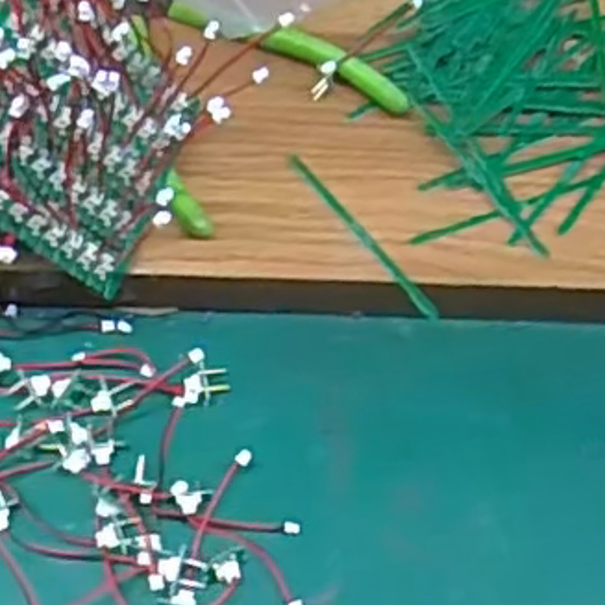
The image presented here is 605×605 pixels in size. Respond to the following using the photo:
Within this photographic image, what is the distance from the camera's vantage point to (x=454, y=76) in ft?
1.429

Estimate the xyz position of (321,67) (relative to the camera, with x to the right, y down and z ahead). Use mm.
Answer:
(7, -93, 427)

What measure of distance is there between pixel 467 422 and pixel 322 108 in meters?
0.138

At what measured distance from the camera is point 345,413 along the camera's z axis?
38.9 cm

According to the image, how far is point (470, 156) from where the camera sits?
41.9 centimetres

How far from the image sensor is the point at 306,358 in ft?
1.311

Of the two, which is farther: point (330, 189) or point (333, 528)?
point (330, 189)

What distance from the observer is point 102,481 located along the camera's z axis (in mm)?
364

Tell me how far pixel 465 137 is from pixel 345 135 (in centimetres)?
4.7

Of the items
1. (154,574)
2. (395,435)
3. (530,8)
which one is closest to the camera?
(154,574)

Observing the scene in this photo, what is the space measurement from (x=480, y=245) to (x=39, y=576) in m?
0.196

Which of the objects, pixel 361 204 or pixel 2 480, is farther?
pixel 361 204

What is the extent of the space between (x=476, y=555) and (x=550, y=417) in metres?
0.062

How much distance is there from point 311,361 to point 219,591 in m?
0.093

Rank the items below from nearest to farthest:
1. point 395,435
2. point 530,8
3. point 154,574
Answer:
1. point 154,574
2. point 395,435
3. point 530,8

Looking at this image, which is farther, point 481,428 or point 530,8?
point 530,8

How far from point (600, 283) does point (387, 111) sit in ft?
0.352

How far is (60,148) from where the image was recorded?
35.7cm

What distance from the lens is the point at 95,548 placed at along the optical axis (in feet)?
1.170

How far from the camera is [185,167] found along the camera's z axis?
409 mm

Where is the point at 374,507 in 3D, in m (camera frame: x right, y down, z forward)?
(0.025, 0.072, 0.372)

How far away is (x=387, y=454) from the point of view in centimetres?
38.3

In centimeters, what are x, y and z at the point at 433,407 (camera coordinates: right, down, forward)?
(4.8, 3.9, 39.3)
